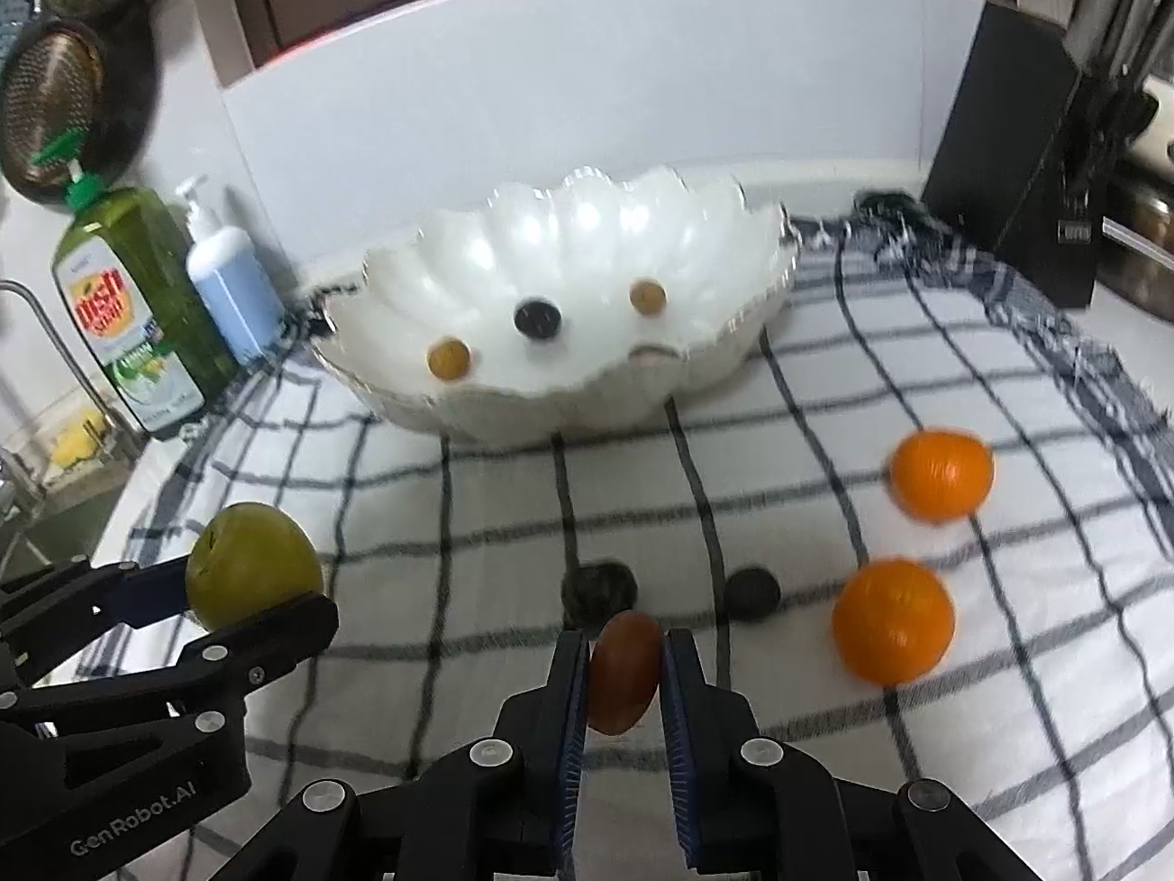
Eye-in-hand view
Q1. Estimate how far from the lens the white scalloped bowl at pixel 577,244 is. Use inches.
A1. Its depth is about 15.3 inches.

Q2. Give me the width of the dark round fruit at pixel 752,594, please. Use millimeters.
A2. 21 millimeters wide.

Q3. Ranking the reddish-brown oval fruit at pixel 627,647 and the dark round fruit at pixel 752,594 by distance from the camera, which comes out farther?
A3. I think the dark round fruit.

